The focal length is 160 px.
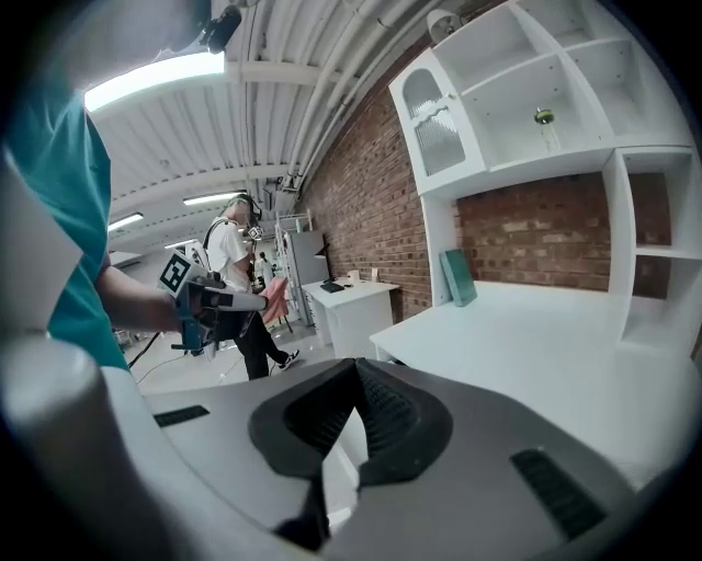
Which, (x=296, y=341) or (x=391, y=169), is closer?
(x=391, y=169)

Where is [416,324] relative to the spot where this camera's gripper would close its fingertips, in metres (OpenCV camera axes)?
(0.248, 0.120, 0.489)

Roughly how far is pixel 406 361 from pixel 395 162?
1.287m

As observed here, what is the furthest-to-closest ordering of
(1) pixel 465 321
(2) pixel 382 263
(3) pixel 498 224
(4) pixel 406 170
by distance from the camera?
1. (2) pixel 382 263
2. (4) pixel 406 170
3. (3) pixel 498 224
4. (1) pixel 465 321

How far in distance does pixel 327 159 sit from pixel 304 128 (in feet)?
2.152

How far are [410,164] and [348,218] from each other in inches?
40.22

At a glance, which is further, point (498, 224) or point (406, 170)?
point (406, 170)

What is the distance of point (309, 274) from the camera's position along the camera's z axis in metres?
2.503

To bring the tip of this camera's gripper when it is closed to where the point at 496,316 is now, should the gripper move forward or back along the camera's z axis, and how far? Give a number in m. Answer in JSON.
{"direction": "forward", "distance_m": 0.399}

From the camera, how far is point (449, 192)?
61.0 centimetres

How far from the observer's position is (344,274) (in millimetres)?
2277

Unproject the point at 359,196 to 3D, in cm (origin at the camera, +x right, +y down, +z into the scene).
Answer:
(6.7, -84.5, 158.8)

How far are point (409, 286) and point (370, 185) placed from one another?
3.179 ft

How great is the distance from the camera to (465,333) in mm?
461

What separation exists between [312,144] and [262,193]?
264.6cm

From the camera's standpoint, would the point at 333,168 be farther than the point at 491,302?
Yes

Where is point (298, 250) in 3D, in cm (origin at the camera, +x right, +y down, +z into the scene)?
(-81.2, -43.9, 241.8)

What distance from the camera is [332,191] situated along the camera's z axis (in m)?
2.094

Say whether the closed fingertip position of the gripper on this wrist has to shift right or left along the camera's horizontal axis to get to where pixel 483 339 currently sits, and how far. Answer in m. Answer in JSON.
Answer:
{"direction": "right", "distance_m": 0.399}

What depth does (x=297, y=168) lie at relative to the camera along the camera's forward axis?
266.5 cm

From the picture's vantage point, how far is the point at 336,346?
4.591 ft

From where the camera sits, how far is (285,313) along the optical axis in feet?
8.155

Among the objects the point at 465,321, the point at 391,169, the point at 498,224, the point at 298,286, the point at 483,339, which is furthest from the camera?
the point at 298,286

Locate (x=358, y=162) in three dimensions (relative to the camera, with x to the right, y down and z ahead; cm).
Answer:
(5.4, -117.1, 146.1)

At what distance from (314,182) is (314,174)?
136 millimetres

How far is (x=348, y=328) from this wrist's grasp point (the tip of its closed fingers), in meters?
1.110

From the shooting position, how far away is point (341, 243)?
2172 millimetres
